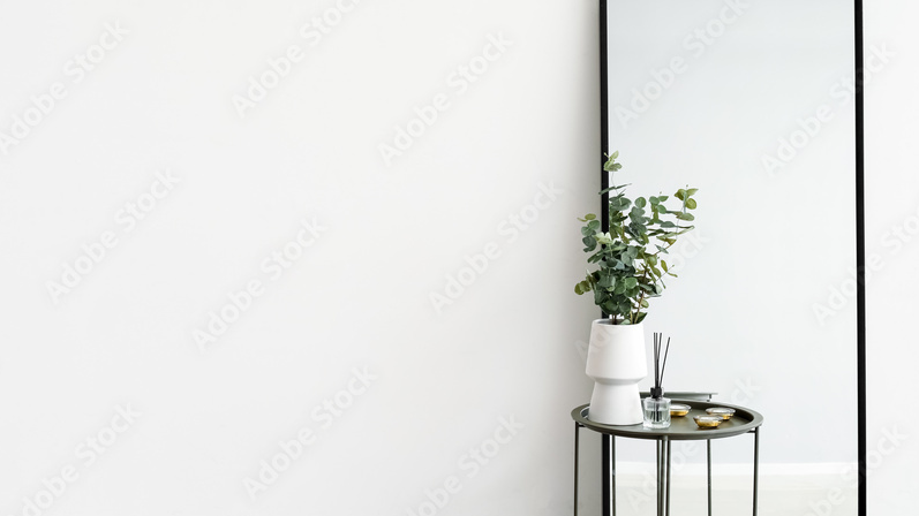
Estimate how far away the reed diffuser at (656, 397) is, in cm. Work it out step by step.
Edge pixels: (657, 332), (656, 429)
Real size ≈ 28.8 cm
Size in the image = sqrt((657 - 656)^2 + (429 - 332)^2) = 97 px
Focal length ≈ 860 px
Depth = focal length * real size / size in the image = 860 * 28.8 / 97 = 255.3 cm
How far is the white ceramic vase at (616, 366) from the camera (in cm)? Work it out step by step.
Edge pixels: (621, 323), (611, 425)
Real size ≈ 30.5 cm
Size in the image = sqrt((621 - 611)^2 + (425 - 323)^2) = 102 px
Depth = focal length * real size / size in the image = 860 * 30.5 / 102 = 257.2 cm
